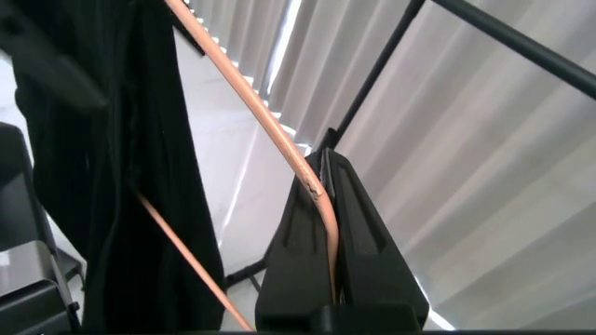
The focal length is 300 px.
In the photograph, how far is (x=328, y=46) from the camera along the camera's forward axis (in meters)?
1.551

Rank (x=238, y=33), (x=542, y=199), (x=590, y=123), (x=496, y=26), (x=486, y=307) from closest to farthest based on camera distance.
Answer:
(x=496, y=26) → (x=590, y=123) → (x=542, y=199) → (x=486, y=307) → (x=238, y=33)

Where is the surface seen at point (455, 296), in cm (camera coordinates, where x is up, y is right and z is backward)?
(-57.7, 72.7, -134.8)

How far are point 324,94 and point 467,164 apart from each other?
0.810 meters

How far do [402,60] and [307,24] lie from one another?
59.9 centimetres

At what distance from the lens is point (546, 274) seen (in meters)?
1.050

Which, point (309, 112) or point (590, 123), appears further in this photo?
point (309, 112)

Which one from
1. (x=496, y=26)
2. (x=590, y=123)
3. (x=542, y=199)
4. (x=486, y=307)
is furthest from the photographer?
(x=486, y=307)

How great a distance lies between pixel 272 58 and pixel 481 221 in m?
1.466

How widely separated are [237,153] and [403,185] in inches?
35.05

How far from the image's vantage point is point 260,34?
199.6 centimetres

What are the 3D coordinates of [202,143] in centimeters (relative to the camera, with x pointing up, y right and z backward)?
(13.4, -50.1, -164.4)

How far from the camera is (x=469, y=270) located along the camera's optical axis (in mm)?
1282

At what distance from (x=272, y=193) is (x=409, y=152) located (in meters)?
0.699

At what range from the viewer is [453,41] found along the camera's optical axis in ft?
3.654

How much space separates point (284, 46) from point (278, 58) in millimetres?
85

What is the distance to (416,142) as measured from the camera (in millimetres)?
1372

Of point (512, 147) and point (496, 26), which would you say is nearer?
point (496, 26)

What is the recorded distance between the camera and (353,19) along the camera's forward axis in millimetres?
1402

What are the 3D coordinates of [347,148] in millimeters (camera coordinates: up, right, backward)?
(111, 295, -1688)

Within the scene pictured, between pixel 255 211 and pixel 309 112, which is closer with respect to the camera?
pixel 255 211

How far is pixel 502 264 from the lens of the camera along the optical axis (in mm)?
1169

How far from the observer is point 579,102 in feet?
2.915
